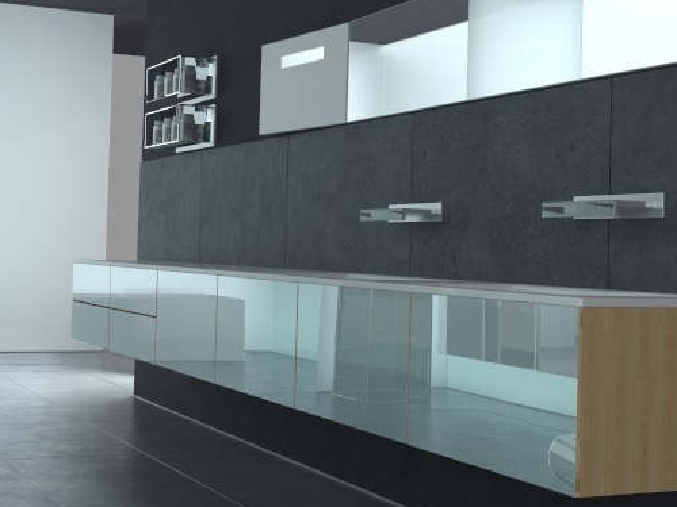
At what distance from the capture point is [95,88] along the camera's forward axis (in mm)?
13186

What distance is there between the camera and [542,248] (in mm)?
4766

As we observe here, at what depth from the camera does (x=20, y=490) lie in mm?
5752

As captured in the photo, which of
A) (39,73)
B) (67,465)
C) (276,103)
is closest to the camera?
(67,465)

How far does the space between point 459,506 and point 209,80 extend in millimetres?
3809

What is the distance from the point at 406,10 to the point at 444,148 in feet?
2.50

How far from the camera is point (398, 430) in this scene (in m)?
4.29

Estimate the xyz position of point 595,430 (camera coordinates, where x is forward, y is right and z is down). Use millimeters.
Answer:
(3434, 718, 496)

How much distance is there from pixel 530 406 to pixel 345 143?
2.92m

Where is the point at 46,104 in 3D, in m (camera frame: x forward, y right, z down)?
(12.94, -3.19, -1.63)

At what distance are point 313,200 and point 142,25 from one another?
26.2 feet

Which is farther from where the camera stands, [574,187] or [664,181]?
[574,187]

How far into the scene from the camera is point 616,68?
4360 millimetres

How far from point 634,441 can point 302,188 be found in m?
3.53

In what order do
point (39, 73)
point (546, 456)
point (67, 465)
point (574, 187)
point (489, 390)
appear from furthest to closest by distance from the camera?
point (39, 73), point (67, 465), point (574, 187), point (489, 390), point (546, 456)

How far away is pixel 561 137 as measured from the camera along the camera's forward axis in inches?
184

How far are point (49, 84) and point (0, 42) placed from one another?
68 cm

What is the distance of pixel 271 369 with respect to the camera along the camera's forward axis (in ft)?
17.3

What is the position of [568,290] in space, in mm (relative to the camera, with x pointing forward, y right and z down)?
(4481, 843, 133)

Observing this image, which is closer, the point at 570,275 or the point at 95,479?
the point at 570,275

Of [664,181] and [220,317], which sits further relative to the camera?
[220,317]

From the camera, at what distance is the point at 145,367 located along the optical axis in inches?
364

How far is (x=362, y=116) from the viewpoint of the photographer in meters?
6.09
